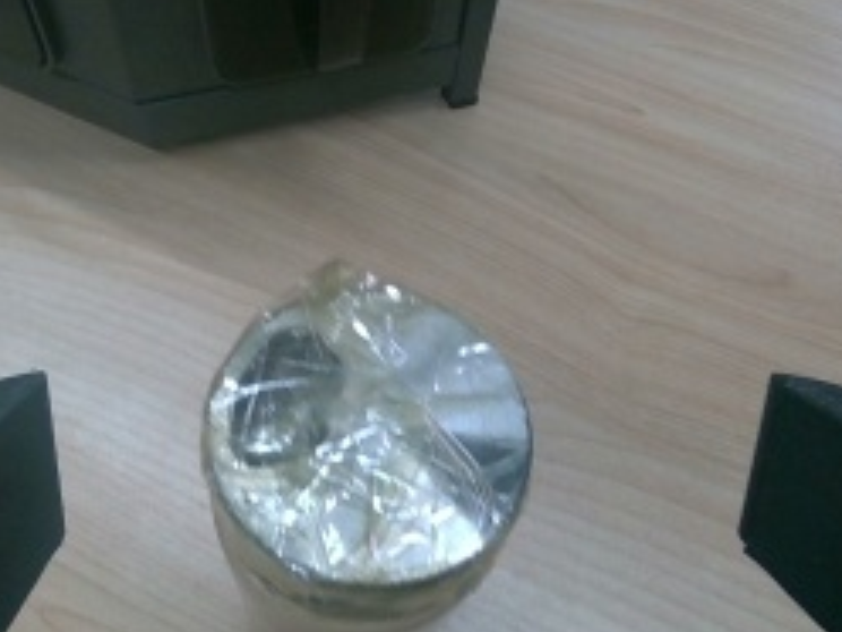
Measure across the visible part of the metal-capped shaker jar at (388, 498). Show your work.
Real span ~ 5.0 cm
Endpoints: (233, 355), (477, 580)
Apparent span = sqrt((477 - 233)**2 + (580 - 355)**2) = 332 px
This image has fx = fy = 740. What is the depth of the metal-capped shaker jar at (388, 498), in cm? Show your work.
Distance from the camera = focal length * real span / apparent span = 740 * 5.0 / 332 = 11.1 cm
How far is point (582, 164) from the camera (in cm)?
28.0
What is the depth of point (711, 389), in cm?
23.2
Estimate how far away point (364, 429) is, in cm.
11.1
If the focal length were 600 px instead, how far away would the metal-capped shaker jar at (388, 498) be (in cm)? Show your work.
Distance from the camera = focal length * real span / apparent span = 600 * 5.0 / 332 = 9.0 cm
